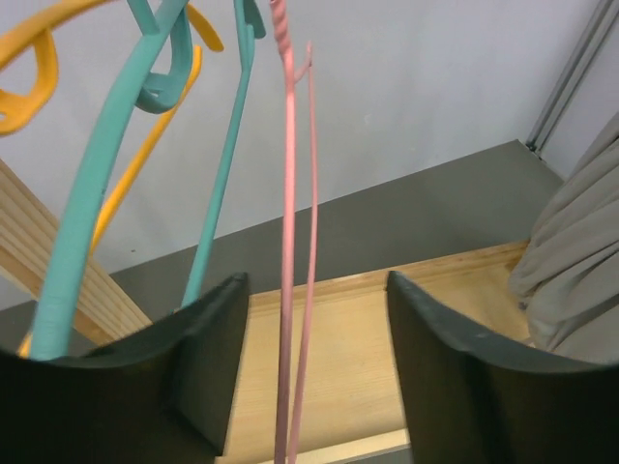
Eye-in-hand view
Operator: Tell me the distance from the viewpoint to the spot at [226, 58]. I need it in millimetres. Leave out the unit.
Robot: 459
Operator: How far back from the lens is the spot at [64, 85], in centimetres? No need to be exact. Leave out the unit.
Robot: 41
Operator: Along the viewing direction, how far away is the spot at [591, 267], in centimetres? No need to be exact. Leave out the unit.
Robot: 35
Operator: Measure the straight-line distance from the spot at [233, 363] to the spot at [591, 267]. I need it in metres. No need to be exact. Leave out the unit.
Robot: 0.36
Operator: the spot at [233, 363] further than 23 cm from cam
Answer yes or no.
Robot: no
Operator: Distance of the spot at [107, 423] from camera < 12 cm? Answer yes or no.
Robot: yes
